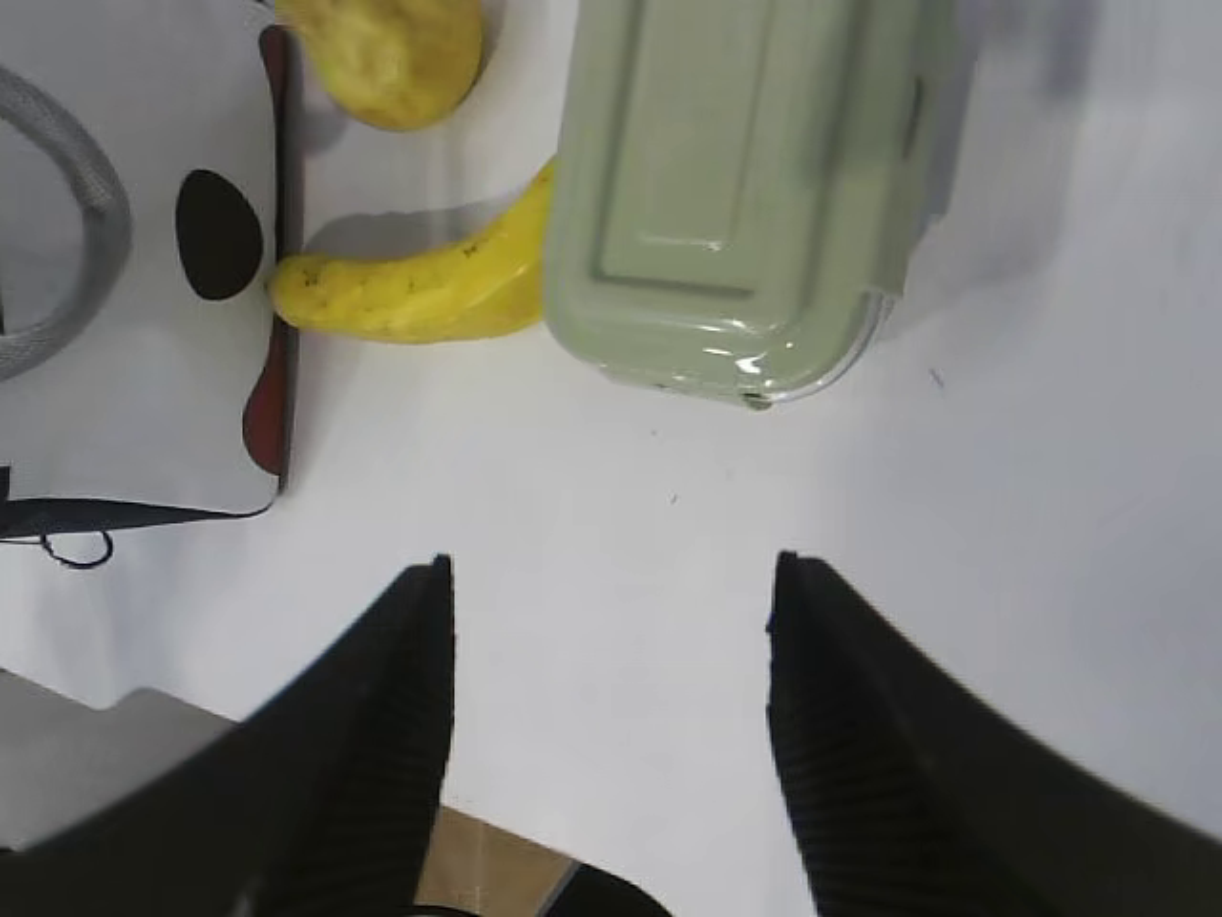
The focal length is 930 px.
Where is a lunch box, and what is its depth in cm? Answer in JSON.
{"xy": [736, 190], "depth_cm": 23.8}
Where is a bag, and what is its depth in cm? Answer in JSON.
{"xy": [136, 383], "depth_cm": 35.8}
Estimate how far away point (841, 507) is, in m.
0.287
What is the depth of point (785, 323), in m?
0.230
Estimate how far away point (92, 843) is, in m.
0.063
